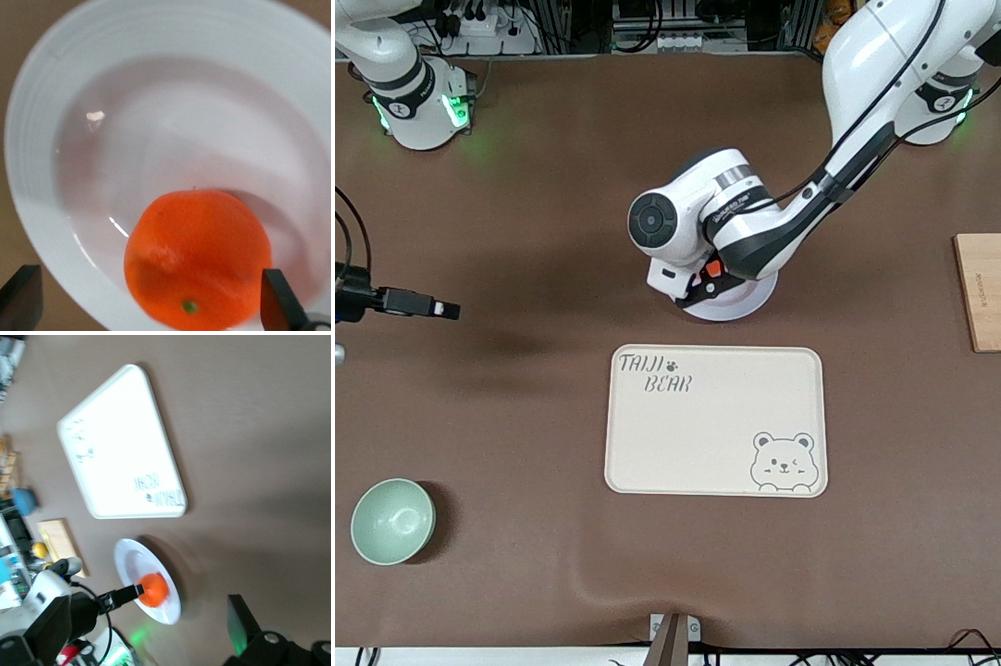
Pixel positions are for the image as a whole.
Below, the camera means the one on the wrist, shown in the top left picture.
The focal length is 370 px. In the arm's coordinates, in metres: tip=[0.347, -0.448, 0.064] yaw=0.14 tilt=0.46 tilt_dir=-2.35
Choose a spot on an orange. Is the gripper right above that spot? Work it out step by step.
Orange: pixel (197, 262)
Spot straight below the gripper: (152, 288)
Error right in the image ≈ 0.021 m
Error up in the image ≈ 0.017 m
Image right, in the arm's axes = (cos(yaw), sin(yaw)) = (cos(0.14), sin(0.14)) = (0.990, 0.140)
Image up, in the arm's axes = (-sin(yaw), cos(yaw)) = (-0.140, 0.990)
Move = error right · image right + error up · image up = 0.021 · (0.990, 0.140) + 0.017 · (-0.140, 0.990) = (0.018, 0.020) m
Goal = tip + move = (0.347, -0.448) + (0.018, 0.020) = (0.365, -0.428) m
Length of the move = √(0.018² + 0.020²) = 0.027 m
Lined up (within 0.02 m)? 0.027 ≥ 0.02, so no
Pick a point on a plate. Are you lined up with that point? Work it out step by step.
Plate: pixel (95, 39)
Spot straight below the gripper: (152, 288)
Error right in the image ≈ -0.044 m
Error up in the image ≈ 0.102 m
Image right, in the arm's axes = (cos(yaw), sin(yaw)) = (cos(0.14), sin(0.14)) = (0.990, 0.140)
Image up, in the arm's axes = (-sin(yaw), cos(yaw)) = (-0.140, 0.990)
Move = error right · image right + error up · image up = -0.044 · (0.990, 0.140) + 0.102 · (-0.140, 0.990) = (-0.058, 0.095) m
Goal = tip + move = (0.347, -0.448) + (-0.058, 0.095) = (0.289, -0.353) m
Length of the move = √((-0.058)² + 0.095²) = 0.111 m
Lined up (within 0.02 m)? 0.111 ≥ 0.02, so no
